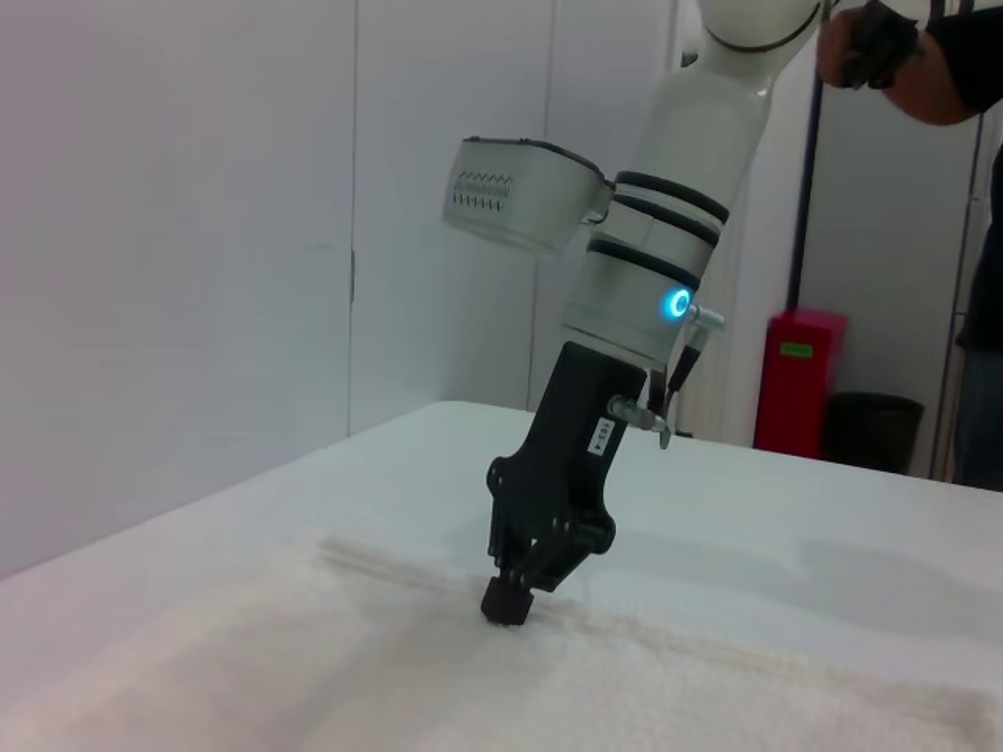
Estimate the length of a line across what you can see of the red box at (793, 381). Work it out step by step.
Real span ≈ 20.6 cm
Edge pixels: (763, 376), (831, 388)
Span in pixels = √((831 - 763)² + (388 - 376)²) = 69 px
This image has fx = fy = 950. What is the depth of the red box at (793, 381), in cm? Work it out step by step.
Depth = focal length × real span / span in pixels = 950 × 20.6 / 69 = 283.6 cm
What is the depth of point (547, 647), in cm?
47.1
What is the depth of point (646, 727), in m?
0.41
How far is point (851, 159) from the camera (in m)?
3.11
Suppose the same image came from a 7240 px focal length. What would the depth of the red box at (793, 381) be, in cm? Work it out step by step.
Depth = focal length × real span / span in pixels = 7240 × 20.6 / 69 = 2161.5 cm
